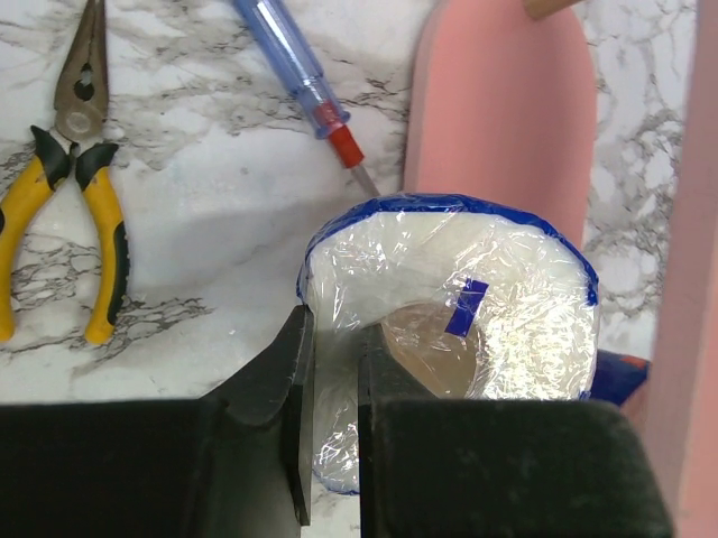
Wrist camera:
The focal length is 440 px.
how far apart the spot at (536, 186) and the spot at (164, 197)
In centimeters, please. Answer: Roughly 26.4 cm.
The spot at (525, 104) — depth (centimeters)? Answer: Roughly 32.3 cm.
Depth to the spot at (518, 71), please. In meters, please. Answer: Roughly 0.315 m.
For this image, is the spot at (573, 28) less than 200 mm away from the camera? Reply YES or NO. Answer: NO.
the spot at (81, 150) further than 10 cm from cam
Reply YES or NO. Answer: YES.
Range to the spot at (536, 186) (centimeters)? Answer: Roughly 33.8 cm.
